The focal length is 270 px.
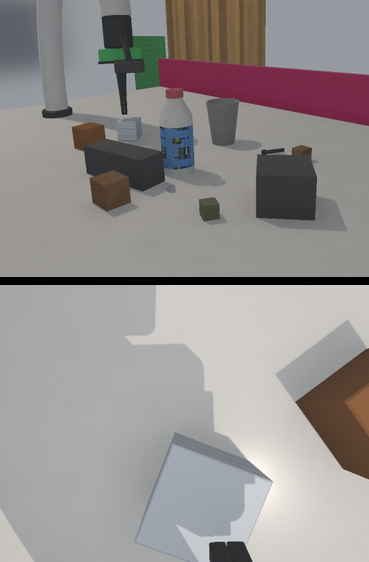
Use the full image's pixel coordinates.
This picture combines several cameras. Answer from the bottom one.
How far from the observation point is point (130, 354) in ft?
0.510

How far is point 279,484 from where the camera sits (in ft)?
0.530

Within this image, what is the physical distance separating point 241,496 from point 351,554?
0.106 metres

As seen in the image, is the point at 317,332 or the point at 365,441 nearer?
the point at 365,441

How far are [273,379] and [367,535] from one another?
11.2cm

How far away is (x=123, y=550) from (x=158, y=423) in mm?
80

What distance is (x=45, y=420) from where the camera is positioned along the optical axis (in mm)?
158

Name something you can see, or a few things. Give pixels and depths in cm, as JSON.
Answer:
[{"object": "block", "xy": [201, 501], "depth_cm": 11.5}, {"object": "cube", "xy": [359, 414], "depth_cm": 10.9}]

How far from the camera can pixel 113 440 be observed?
0.159 meters

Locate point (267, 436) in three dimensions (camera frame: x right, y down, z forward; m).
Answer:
(0.048, 0.007, 0.159)

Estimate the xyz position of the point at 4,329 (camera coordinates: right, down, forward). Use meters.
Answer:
(-0.099, -0.052, 0.154)

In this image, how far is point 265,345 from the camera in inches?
6.13

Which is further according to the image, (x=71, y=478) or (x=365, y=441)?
(x=71, y=478)

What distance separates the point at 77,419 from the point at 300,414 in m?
0.129

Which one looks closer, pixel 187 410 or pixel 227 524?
pixel 227 524

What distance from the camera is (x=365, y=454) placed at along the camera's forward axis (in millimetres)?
123

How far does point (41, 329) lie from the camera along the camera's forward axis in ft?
0.505

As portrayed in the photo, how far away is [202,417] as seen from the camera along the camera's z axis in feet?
0.519
